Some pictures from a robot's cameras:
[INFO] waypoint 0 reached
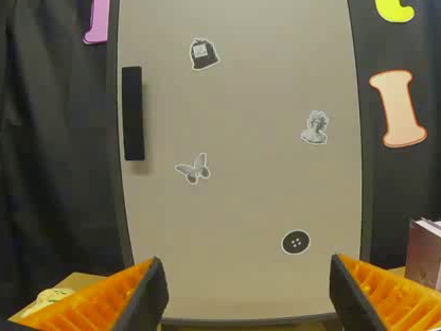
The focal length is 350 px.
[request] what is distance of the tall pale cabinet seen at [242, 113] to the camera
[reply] ~44.8 centimeters
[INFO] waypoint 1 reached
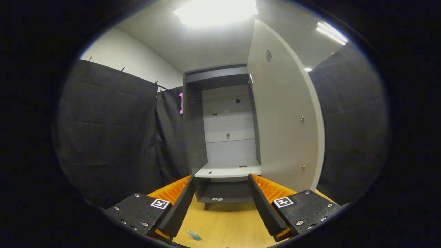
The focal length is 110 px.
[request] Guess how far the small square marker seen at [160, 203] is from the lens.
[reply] ~6.1 centimeters
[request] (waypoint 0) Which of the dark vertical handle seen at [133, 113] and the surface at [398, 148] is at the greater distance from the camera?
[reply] the surface at [398, 148]
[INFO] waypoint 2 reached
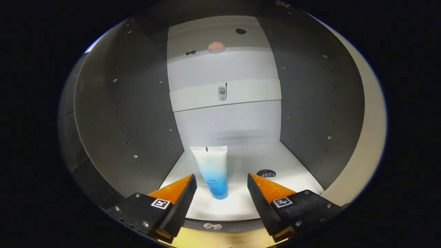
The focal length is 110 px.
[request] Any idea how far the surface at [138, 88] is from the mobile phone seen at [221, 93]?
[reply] ~23.2 centimeters
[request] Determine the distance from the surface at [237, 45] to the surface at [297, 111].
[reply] ~29.2 centimeters
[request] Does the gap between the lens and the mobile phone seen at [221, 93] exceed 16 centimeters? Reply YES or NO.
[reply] YES
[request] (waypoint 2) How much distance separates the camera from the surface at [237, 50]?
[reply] ~26.9 centimeters
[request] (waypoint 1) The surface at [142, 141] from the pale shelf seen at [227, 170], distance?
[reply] ~89.1 centimeters
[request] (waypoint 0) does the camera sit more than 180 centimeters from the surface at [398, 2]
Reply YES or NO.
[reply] NO
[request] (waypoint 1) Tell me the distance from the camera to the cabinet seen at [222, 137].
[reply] ~80.1 centimeters
